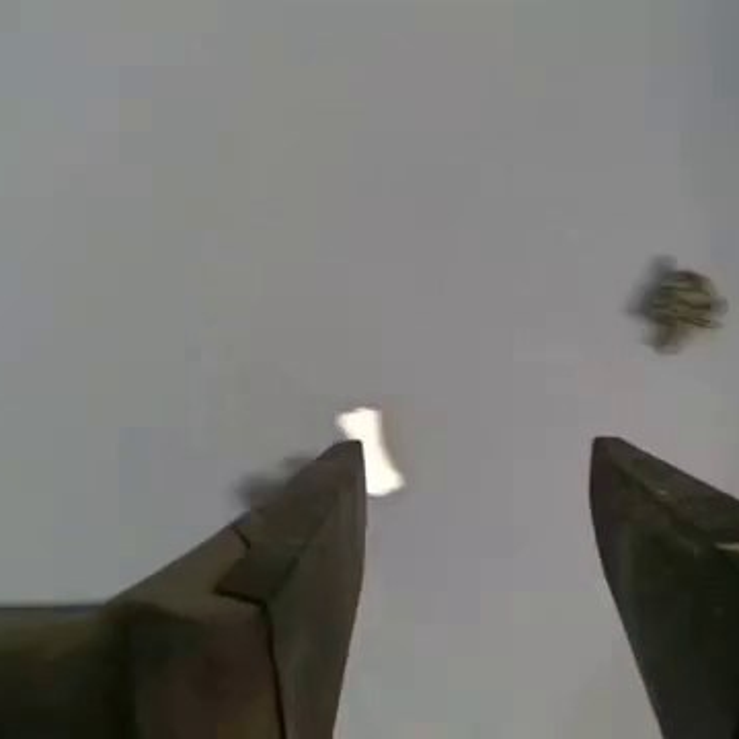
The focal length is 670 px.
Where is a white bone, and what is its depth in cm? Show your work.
Position in the image: (358, 421)
Edge pixels: (354, 408), (391, 491)
Span in pixels = sqrt((391 - 354)^2 + (491 - 408)^2) = 91 px
Real span ≈ 2.7 cm
Depth = focal length * real span / span in pixels = 670 * 2.7 / 91 = 19.9 cm
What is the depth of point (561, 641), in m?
0.204
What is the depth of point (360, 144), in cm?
20.2
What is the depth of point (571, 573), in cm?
20.6
